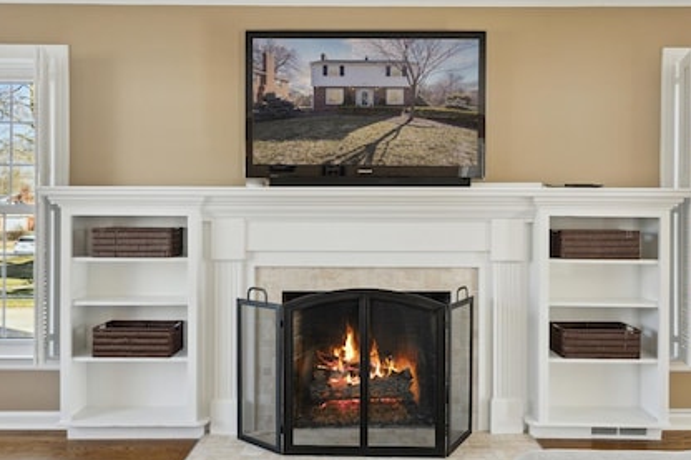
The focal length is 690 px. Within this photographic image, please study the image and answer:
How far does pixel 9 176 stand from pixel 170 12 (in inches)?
50.6

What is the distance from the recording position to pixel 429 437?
324 cm

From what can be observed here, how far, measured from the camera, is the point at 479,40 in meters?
3.61

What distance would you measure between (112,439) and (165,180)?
4.54 feet

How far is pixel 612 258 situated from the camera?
3412mm

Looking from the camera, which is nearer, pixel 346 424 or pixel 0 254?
pixel 346 424

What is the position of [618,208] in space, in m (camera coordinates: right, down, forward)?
(1.37, -0.11, 3.41)

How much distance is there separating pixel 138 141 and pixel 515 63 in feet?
6.91

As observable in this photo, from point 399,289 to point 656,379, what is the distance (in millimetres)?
1400

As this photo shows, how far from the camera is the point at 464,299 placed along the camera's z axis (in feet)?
11.2

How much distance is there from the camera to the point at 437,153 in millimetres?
3659

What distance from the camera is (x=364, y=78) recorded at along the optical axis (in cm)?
367

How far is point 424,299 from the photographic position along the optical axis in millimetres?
3240

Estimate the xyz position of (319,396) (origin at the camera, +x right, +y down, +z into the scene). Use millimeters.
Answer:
(-122, 799, 3325)

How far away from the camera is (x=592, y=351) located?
3440 millimetres

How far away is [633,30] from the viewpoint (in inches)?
146

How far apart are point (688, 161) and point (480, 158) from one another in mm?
1079

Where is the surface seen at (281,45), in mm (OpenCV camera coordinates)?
(-339, -983, 3679)

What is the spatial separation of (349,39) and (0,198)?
2130 mm
